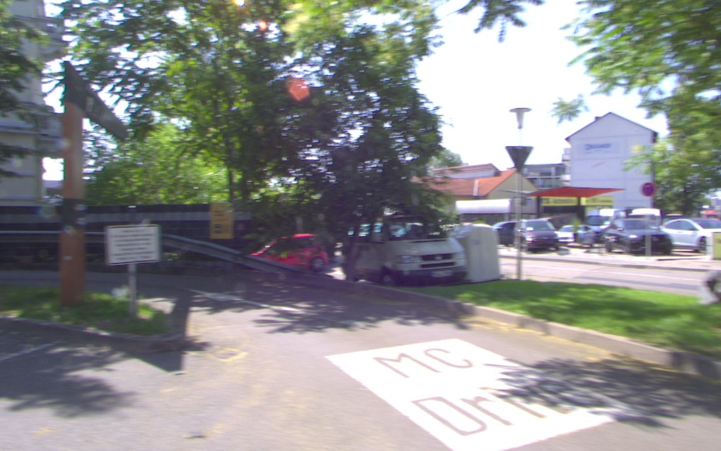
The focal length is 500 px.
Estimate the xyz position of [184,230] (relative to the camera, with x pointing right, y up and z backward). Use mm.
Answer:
(-4497, -118, -12891)

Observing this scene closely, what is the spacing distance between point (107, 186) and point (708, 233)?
85.7ft

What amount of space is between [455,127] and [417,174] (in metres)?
4.30

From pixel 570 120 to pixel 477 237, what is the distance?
381 centimetres

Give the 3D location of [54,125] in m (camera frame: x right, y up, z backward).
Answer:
(-11.29, 3.56, -18.74)

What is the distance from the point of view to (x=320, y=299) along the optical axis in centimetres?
853

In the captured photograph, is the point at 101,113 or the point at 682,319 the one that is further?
the point at 101,113

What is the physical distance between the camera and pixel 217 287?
31.9 ft

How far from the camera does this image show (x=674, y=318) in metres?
6.08

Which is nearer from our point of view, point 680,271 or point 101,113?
point 101,113

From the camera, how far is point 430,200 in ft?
35.0

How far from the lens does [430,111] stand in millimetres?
13851

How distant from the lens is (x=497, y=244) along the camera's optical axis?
13893 mm

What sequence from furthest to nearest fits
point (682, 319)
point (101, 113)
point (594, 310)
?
point (101, 113)
point (594, 310)
point (682, 319)

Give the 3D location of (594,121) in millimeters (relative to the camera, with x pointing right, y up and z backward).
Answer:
(31926, 13535, -67072)

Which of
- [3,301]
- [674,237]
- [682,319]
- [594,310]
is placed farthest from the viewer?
[674,237]

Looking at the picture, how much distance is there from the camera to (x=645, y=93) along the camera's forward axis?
10.2m

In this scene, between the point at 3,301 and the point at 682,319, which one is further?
the point at 3,301

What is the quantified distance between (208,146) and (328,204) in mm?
5717

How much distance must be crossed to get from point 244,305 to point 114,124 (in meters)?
4.15

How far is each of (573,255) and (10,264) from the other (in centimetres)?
2241

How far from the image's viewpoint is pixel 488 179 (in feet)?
208

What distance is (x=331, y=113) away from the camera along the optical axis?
383 inches
